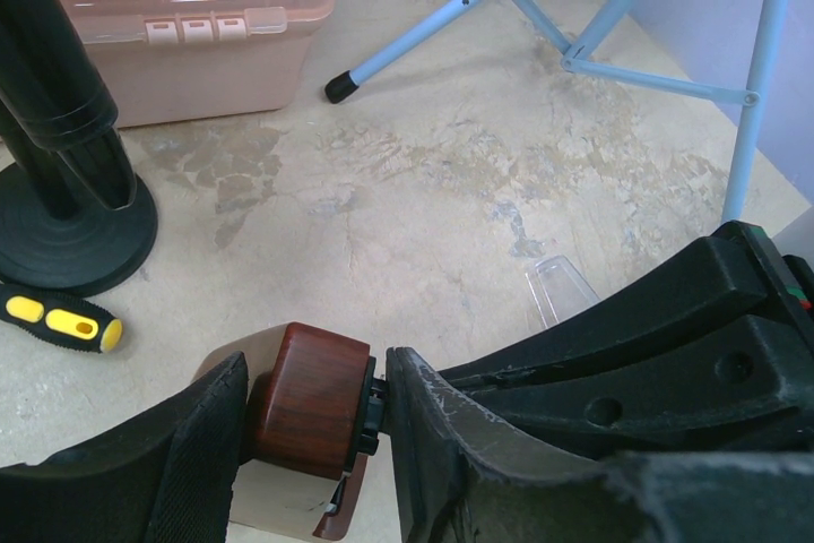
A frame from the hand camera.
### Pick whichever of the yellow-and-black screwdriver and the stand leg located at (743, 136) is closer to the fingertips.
My pick is the yellow-and-black screwdriver.

